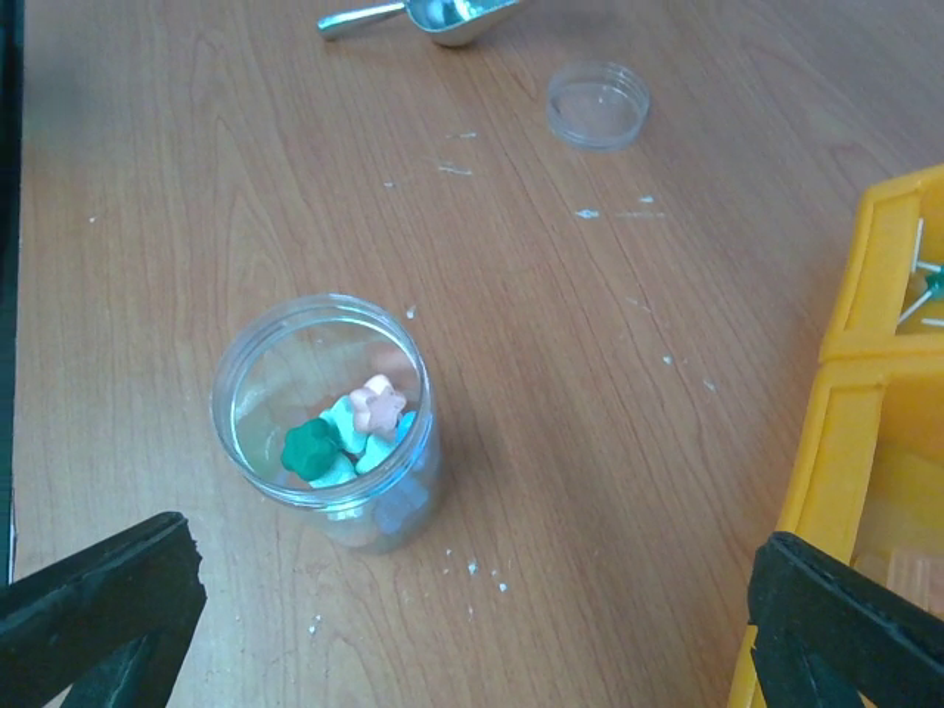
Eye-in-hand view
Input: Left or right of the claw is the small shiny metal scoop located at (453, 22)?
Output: left
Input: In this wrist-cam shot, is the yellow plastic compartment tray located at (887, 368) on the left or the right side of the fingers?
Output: right
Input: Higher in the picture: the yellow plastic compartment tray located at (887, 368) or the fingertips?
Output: the yellow plastic compartment tray located at (887, 368)
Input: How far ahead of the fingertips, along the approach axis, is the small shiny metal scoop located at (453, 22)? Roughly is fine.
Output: 38 cm
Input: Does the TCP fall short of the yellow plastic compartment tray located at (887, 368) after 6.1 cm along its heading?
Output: yep
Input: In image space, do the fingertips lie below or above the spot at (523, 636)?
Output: above
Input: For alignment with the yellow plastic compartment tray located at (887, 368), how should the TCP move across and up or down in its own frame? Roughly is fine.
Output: 17 cm right, 4 cm down
